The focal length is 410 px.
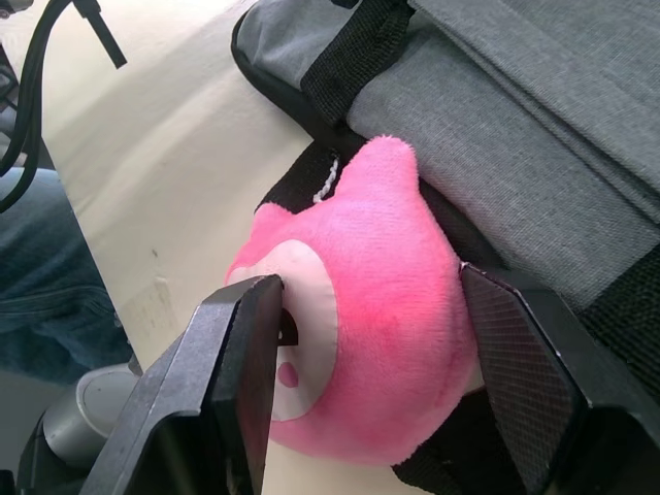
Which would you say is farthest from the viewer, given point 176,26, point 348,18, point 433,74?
point 176,26

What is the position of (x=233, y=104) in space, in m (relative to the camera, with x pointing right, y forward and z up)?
(-0.055, 0.230, 0.080)

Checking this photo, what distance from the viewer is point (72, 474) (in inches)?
12.16

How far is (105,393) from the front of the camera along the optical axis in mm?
335

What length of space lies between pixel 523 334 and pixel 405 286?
2.8 cm

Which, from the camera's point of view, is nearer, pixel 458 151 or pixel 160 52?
pixel 458 151

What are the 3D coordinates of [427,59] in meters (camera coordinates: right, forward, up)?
(0.032, 0.133, 0.061)

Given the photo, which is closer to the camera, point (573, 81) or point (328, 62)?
point (573, 81)

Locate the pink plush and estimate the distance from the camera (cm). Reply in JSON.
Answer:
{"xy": [361, 341], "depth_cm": 9.0}

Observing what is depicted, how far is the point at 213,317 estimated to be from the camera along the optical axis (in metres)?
0.071

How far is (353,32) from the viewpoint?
0.151 metres

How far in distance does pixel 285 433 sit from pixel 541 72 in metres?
0.115

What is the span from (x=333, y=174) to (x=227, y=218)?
0.069m

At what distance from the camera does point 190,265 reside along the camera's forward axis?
20.5 cm

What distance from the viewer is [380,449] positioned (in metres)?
0.096

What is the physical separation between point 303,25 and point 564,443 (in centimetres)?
19.3

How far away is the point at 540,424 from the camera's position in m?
0.065

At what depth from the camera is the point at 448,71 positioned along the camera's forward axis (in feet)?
0.413
